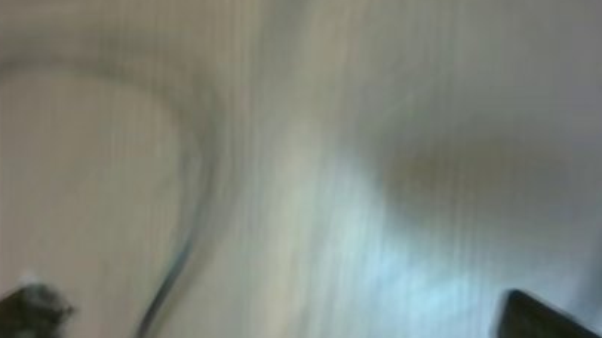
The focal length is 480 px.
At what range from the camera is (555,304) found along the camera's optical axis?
0.202 m

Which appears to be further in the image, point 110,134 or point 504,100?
point 110,134

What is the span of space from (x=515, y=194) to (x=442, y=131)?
3.9 cm

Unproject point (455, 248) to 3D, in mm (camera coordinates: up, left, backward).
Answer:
(-34, -67, -214)

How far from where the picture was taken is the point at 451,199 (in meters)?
0.214

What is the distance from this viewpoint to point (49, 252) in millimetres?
306

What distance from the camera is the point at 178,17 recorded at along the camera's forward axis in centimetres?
26.0

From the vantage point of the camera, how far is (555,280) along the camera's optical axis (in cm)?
20.1

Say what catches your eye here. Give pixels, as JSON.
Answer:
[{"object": "blurred cable strand", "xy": [184, 169]}]

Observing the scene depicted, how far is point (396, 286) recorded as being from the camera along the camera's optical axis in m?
0.226

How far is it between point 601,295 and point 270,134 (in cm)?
15.7

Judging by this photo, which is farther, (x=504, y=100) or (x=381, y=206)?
(x=381, y=206)

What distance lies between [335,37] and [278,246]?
10.7cm

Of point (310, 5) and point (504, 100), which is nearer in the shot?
point (504, 100)

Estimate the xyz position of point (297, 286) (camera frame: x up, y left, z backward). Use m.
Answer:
(-0.058, 0.002, -0.244)

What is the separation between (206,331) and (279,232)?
0.072 m

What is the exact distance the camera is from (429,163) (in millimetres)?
216

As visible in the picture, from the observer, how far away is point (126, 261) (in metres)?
0.283
